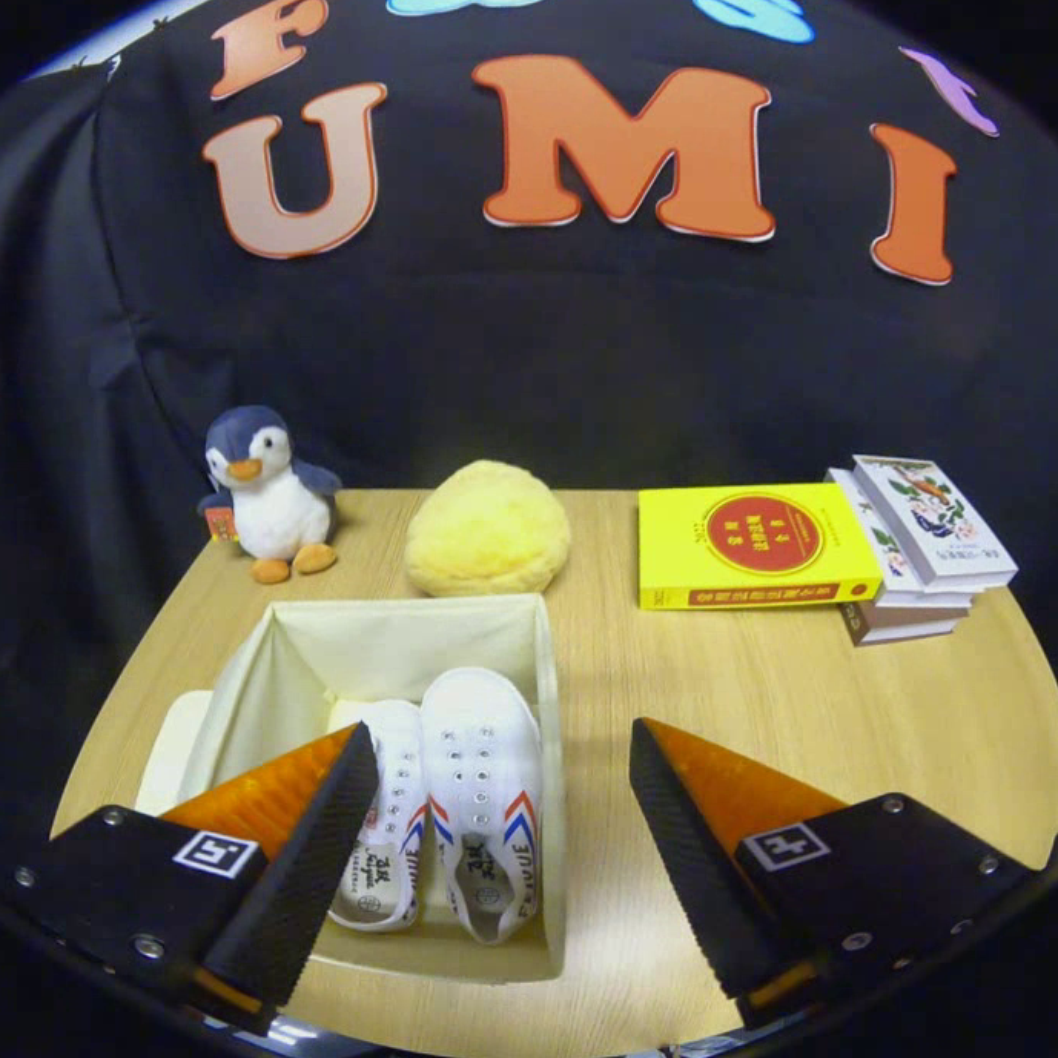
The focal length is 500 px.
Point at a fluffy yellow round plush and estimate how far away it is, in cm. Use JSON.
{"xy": [487, 530], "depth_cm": 46.0}
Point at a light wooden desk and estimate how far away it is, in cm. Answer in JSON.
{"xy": [853, 710], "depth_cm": 36.2}
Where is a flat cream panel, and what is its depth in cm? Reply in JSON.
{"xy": [171, 751], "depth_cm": 35.2}
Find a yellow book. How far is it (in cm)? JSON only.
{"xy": [753, 545], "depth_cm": 48.3}
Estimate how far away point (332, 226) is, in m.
0.545
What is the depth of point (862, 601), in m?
0.428
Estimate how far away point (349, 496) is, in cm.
73.1
